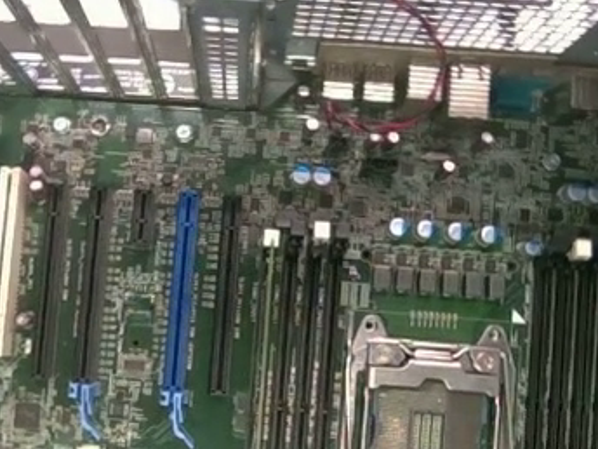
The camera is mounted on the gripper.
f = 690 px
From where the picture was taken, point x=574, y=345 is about 32.4 cm away.
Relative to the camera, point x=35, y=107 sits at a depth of 32.0 cm.
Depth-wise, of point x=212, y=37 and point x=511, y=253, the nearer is point x=212, y=37.
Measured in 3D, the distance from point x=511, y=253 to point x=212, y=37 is 17.1 cm.
